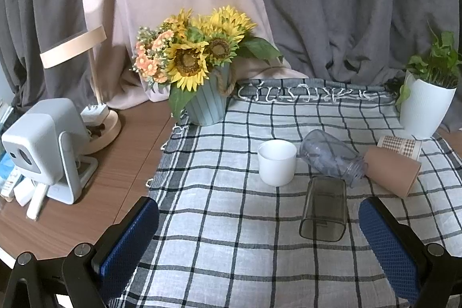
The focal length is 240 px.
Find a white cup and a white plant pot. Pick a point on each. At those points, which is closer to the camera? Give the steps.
White cup: at (275, 154), depth ≈ 43.1 cm
White plant pot: at (423, 111), depth ≈ 48.2 cm
Depths: 43.1 < 48.2
Closer to the camera: white cup
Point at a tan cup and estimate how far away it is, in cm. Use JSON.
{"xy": [392, 170], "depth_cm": 38.0}
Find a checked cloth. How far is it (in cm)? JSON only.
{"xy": [227, 274], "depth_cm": 30.0}
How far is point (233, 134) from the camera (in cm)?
56.4
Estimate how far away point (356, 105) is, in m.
0.650
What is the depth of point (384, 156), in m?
0.403
